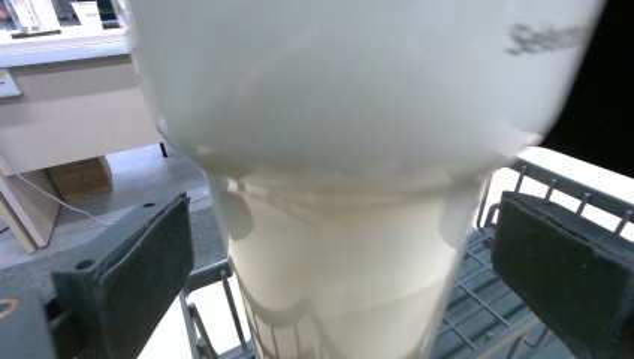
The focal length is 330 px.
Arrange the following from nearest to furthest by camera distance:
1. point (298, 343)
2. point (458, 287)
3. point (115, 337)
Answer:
point (115, 337), point (298, 343), point (458, 287)

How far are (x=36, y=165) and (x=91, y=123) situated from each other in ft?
0.832

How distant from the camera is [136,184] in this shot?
1.676 meters

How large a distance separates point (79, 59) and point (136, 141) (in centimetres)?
33.5

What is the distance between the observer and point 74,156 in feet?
3.946

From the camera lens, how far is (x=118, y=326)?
0.070 meters

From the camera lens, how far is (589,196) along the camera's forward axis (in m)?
0.192

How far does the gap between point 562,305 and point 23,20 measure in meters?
1.640

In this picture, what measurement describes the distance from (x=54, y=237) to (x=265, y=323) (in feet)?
5.400

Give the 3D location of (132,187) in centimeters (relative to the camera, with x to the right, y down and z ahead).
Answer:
(-94.8, 4.0, 165.9)

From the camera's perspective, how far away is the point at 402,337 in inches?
3.72

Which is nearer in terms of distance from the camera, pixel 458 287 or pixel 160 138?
pixel 458 287

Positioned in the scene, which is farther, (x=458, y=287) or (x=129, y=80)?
(x=129, y=80)

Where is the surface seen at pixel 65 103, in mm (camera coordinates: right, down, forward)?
(-862, -260, 1100)

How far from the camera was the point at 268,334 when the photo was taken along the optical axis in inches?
3.99

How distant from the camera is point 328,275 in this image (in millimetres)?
68

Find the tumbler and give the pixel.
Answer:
(337, 225)

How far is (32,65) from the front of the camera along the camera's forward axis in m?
1.012
